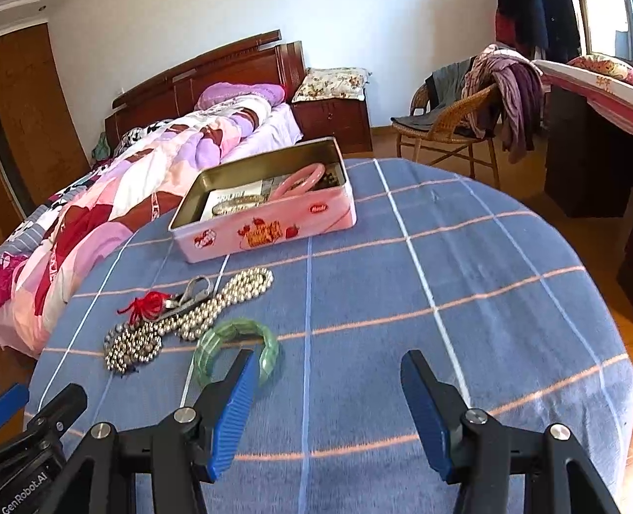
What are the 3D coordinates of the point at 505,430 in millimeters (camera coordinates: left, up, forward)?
(-54, -49, 63)

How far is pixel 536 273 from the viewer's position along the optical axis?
0.190 m

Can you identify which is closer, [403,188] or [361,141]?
[403,188]

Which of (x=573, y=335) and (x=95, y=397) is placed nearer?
(x=573, y=335)

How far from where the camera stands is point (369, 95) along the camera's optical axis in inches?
83.76

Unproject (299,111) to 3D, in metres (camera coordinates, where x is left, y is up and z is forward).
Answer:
(0.123, 1.027, 1.963)

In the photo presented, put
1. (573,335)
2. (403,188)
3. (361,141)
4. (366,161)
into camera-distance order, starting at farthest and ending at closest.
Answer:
1. (361,141)
2. (366,161)
3. (403,188)
4. (573,335)

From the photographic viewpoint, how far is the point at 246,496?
12.1 centimetres

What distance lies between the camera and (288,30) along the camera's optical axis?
1.865 meters

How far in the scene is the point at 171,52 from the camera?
199.7 centimetres

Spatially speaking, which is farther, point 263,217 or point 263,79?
point 263,79

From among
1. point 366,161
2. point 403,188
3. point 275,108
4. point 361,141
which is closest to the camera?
point 403,188

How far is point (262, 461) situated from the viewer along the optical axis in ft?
0.456

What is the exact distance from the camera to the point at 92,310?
0.284 metres

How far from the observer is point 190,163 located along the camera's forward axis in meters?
0.868

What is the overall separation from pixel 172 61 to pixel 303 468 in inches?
116.59

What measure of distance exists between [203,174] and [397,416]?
15.29 inches

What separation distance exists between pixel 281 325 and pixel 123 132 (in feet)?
9.864

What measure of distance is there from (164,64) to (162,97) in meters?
0.354

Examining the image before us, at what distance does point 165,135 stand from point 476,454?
5.836ft

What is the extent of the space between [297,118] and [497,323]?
2.113 meters

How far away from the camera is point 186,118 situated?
1704 mm

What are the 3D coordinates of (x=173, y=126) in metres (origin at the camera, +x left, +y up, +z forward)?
(0.864, 0.799, 1.567)
